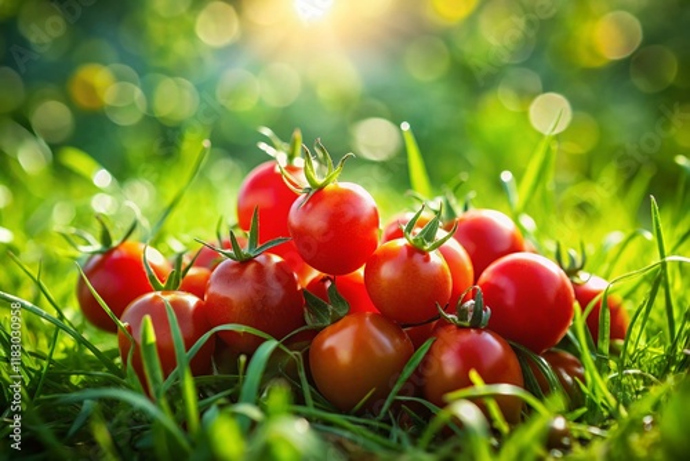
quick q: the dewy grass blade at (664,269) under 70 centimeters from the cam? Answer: yes
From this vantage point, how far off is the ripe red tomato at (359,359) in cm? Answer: approximately 35.4 centimeters
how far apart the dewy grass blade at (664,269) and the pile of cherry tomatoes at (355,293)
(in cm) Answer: approximately 10.3 centimeters
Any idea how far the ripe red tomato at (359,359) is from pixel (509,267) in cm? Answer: approximately 6.2 centimeters
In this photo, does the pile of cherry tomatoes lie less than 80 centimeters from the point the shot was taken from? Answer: yes
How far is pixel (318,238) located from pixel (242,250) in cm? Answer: approximately 2.7 centimeters
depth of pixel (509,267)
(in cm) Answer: approximately 38.1 centimeters
